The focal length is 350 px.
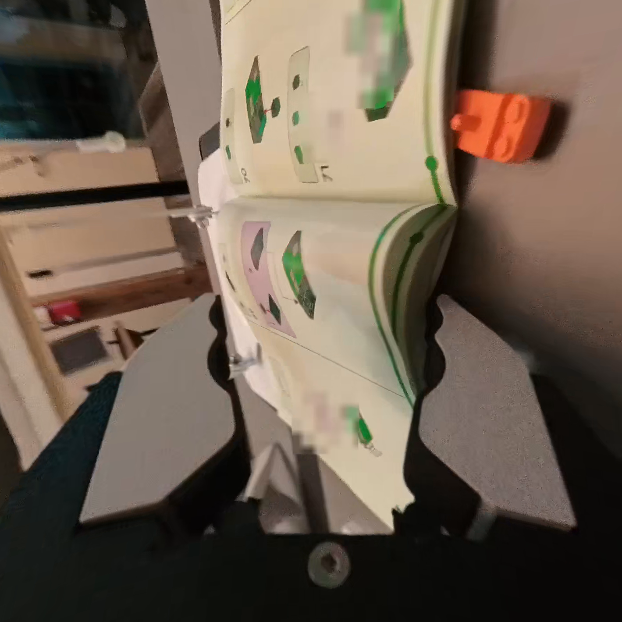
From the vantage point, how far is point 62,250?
309.6 centimetres

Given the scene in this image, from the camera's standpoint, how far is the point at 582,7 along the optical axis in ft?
0.27

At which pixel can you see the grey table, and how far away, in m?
(610, 308), 0.092 m

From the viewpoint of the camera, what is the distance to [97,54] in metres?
2.82

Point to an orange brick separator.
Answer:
[501, 126]

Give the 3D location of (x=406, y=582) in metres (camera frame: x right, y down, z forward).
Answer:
(0.013, 0.037, 0.046)

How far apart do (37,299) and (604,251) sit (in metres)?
2.49

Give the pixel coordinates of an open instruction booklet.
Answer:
(337, 154)

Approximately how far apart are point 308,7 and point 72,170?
3677mm

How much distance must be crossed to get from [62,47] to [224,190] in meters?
3.53

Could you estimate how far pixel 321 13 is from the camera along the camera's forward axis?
0.465 ft

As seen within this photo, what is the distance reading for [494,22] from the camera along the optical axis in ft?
0.33

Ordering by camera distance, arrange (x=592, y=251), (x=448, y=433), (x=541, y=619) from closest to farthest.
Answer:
(x=541, y=619), (x=448, y=433), (x=592, y=251)

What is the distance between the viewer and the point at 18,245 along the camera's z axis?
2945 millimetres

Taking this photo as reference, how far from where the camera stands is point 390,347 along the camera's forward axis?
124 mm

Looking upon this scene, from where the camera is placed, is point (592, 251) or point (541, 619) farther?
point (592, 251)

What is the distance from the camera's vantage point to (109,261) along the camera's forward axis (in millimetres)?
3261

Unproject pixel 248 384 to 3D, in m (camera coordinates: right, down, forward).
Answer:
(-0.071, 0.086, 0.408)

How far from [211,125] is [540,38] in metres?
0.25
